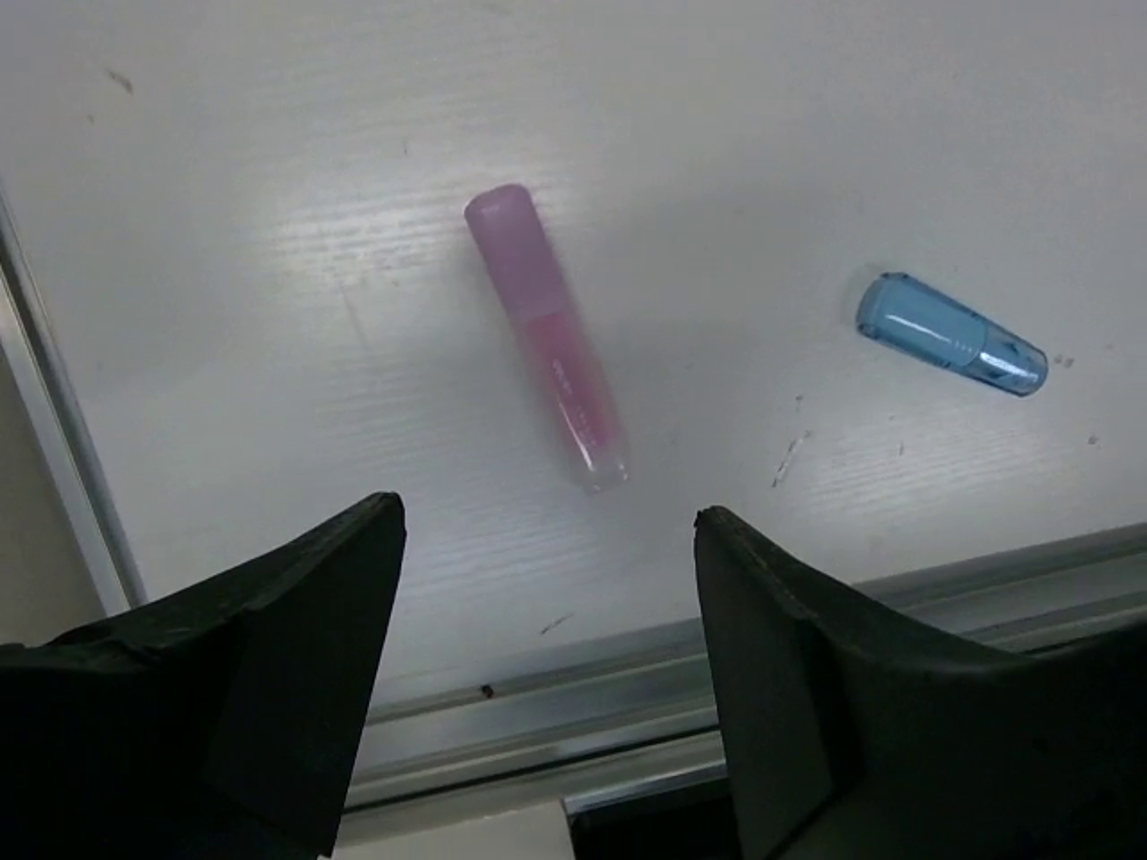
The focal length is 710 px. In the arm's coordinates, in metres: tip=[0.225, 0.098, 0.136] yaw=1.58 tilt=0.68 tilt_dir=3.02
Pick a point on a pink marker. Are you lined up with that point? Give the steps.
Pink marker: pixel (549, 361)
Going straight down, the gripper lands at: (525, 410)
Gap right in the picture ≈ 0.009 m
Gap up in the picture ≈ 0.021 m
Picture right, in the arm's axes = (cos(yaw), sin(yaw)) = (cos(1.58), sin(1.58)) = (-0.009, 1.000)
Picture up, in the arm's axes = (-sin(yaw), cos(yaw)) = (-1.000, -0.009)
Move = gap right × picture right + gap up × picture up = 0.009 × (-0.009, 1.000) + 0.021 × (-1.000, -0.009) = (-0.021, 0.009) m
Target = tip + move = (0.225, 0.098) + (-0.021, 0.009) = (0.204, 0.107) m
Length of the move = √((-0.021)² + 0.009²) = 0.023 m
Lined up (within 0.02 m)? 0.023 ≥ 0.02, so no
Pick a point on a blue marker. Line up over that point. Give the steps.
Blue marker: pixel (950, 335)
Going straight down, the gripper lands at: (525, 410)
Gap right in the picture ≈ 0.166 m
Gap up in the picture ≈ 0.029 m
Picture right, in the arm's axes = (cos(yaw), sin(yaw)) = (cos(1.58), sin(1.58)) = (-0.009, 1.000)
Picture up, in the arm's axes = (-sin(yaw), cos(yaw)) = (-1.000, -0.009)
Move = gap right × picture right + gap up × picture up = 0.166 × (-0.009, 1.000) + 0.029 × (-1.000, -0.009) = (-0.030, 0.166) m
Target = tip + move = (0.225, 0.098) + (-0.030, 0.166) = (0.195, 0.264) m
Length of the move = √((-0.030)² + 0.166²) = 0.169 m
Lined up before the move (within 0.02 m)? 0.169 ≥ 0.02, so no
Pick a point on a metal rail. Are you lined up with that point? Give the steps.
Metal rail: pixel (667, 690)
Going straight down, the gripper lands at: (525, 410)
Gap right in the picture ≈ 0.064 m
Gap up in the picture ≈ -0.133 m
Picture right, in the arm's axes = (cos(yaw), sin(yaw)) = (cos(1.58), sin(1.58)) = (-0.009, 1.000)
Picture up, in the arm's axes = (-sin(yaw), cos(yaw)) = (-1.000, -0.009)
Move = gap right × picture right + gap up × picture up = 0.064 × (-0.009, 1.000) + (-0.133) × (-1.000, -0.009) = (0.132, 0.065) m
Target = tip + move = (0.225, 0.098) + (0.132, 0.065) = (0.357, 0.163) m
Length of the move = √(0.132² + 0.065²) = 0.147 m
Lined up (within 0.02 m)? 0.147 ≥ 0.02, so no
